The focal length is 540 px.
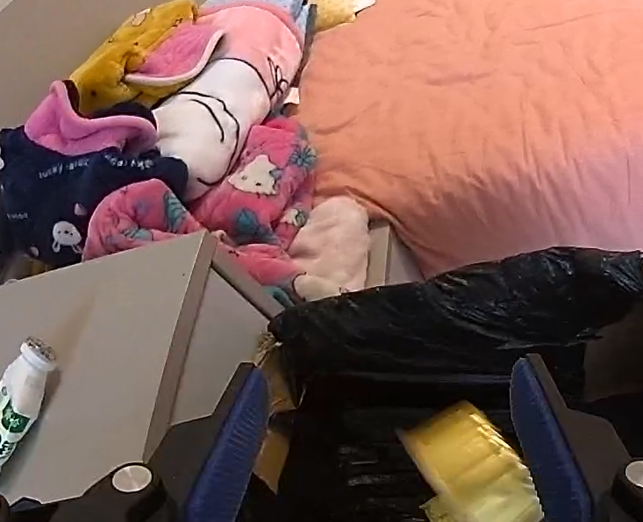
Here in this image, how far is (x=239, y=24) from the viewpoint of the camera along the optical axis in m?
0.88

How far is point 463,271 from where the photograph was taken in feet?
1.27

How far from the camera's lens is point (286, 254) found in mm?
713

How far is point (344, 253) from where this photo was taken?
2.329ft

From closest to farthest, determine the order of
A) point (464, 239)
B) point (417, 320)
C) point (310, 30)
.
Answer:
1. point (417, 320)
2. point (464, 239)
3. point (310, 30)

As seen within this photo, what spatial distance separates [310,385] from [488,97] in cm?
53.9

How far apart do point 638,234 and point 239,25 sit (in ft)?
2.43

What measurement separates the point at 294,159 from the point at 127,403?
49.9 centimetres

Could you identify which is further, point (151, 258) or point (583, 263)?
point (151, 258)

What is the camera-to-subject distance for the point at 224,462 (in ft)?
0.31

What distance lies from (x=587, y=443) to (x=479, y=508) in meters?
0.41

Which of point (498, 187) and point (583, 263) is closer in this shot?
point (583, 263)

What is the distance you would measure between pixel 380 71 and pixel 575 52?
1.160 ft

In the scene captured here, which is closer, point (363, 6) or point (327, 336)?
point (327, 336)

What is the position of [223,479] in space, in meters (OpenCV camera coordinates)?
(-0.019, 0.040, 0.092)

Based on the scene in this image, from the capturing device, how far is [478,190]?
0.72 metres

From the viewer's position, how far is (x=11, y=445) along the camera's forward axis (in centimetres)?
35.6

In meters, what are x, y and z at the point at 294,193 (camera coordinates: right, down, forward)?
(-0.040, -0.097, 0.774)

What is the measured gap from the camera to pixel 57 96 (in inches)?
23.77

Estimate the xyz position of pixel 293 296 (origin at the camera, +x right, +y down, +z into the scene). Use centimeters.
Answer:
(-3.0, 3.7, 57.4)

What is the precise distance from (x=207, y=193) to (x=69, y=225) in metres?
0.20

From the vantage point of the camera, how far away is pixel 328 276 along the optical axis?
678mm

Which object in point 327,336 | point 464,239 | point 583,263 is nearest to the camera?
point 583,263
